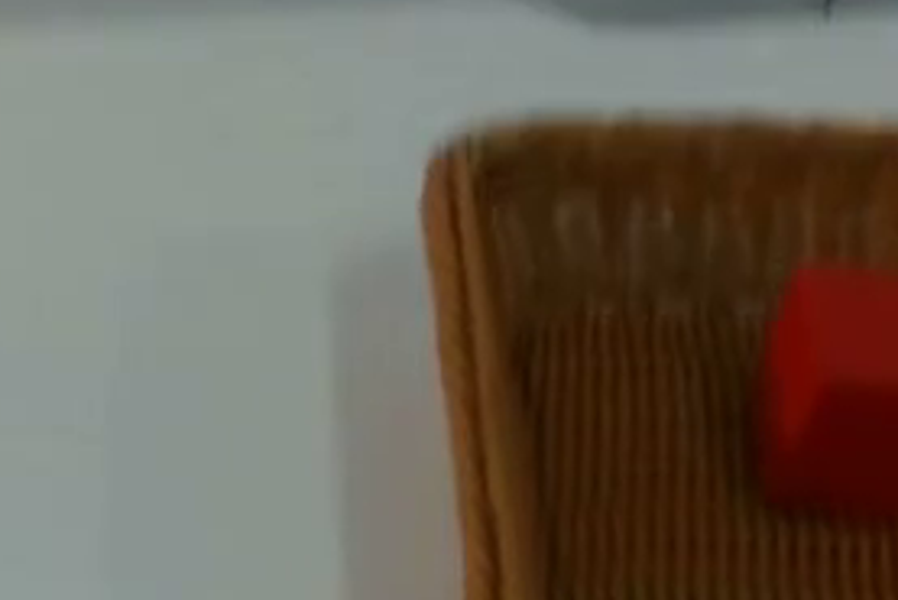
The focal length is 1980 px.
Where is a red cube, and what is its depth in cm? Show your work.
Position in the image: (880, 407)
Endpoints: (869, 513), (896, 278)
Span in the image = √((896 − 869)² + (513 − 278)²) = 237 px
True span ≈ 6.5 cm
Depth = focal length × true span / span in the image = 1980 × 6.5 / 237 = 54.3 cm
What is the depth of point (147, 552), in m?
0.564
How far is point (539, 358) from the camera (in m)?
0.608
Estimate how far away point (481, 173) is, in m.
0.593
